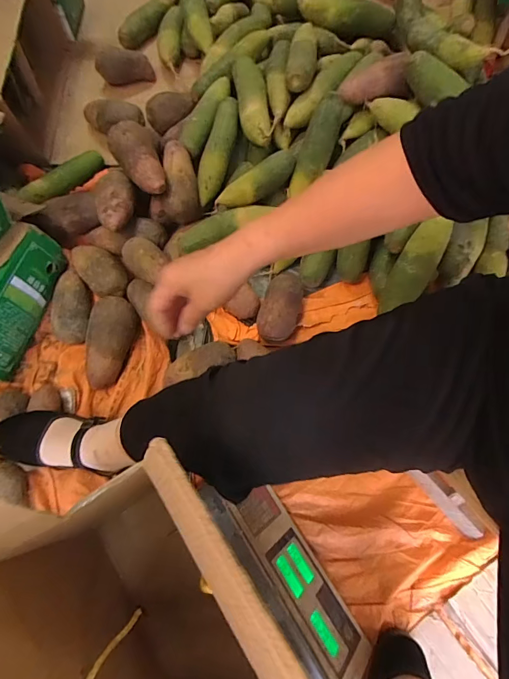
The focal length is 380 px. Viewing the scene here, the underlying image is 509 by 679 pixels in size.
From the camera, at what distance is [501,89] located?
0.773 feet

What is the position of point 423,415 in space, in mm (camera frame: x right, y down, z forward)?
(158, 71, 354)

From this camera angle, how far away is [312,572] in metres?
0.583

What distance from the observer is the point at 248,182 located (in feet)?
2.268

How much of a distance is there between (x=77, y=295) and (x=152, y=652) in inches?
22.01

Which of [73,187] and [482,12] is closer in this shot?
[73,187]

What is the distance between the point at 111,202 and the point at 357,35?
633 mm

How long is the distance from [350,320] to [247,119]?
440mm

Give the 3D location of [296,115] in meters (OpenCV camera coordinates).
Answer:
(0.079, -0.422, 0.712)

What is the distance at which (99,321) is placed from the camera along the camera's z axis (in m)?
0.657

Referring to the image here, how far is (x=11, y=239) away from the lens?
0.641 metres

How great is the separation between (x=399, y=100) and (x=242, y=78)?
0.985 feet

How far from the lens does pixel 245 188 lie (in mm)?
696

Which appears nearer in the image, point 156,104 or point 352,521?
point 352,521

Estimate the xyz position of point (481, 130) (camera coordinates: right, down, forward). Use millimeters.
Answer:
(148, -136, 246)

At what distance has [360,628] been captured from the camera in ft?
1.878

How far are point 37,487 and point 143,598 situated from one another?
0.285 m

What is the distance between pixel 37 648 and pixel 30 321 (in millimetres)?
563

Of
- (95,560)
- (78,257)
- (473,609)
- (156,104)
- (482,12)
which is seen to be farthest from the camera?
(482,12)

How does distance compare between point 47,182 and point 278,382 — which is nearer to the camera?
point 278,382

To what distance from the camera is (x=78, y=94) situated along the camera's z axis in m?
0.920

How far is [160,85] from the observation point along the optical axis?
2.985ft

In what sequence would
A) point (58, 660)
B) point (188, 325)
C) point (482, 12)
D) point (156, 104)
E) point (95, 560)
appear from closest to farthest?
point (58, 660) → point (188, 325) → point (95, 560) → point (156, 104) → point (482, 12)
